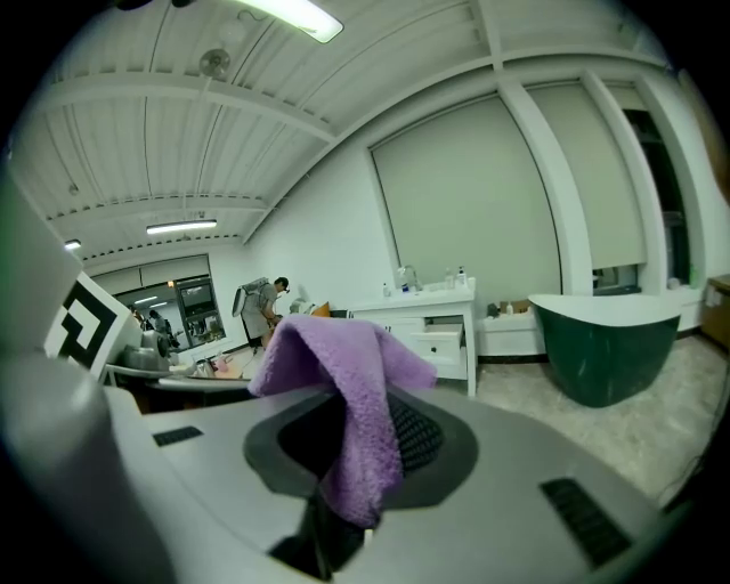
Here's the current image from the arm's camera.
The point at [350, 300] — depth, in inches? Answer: Depth: 85.5 inches.
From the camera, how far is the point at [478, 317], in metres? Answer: Its depth is about 1.445 metres.
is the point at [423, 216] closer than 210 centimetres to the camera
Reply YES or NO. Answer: YES
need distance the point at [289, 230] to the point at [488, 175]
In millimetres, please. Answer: Estimated: 2883 millimetres.
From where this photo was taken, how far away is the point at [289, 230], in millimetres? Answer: The point at [289, 230] sits about 2726 millimetres away.
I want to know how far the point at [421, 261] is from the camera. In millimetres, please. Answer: 1739 millimetres.
